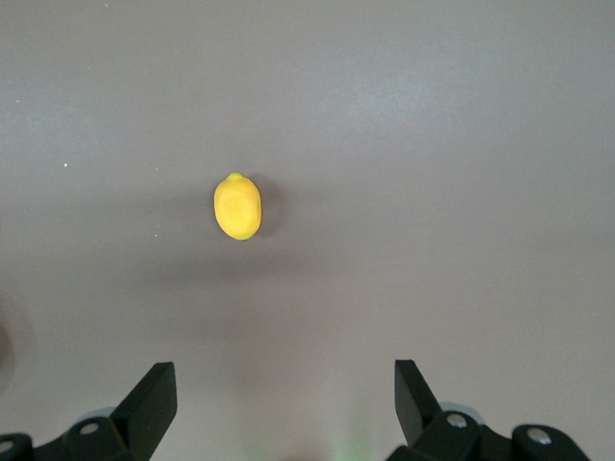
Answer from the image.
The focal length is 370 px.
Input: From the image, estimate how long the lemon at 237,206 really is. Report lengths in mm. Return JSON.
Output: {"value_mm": 91}
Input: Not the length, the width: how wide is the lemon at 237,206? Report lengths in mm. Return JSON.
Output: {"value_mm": 62}
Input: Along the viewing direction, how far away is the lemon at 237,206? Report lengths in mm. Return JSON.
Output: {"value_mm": 480}
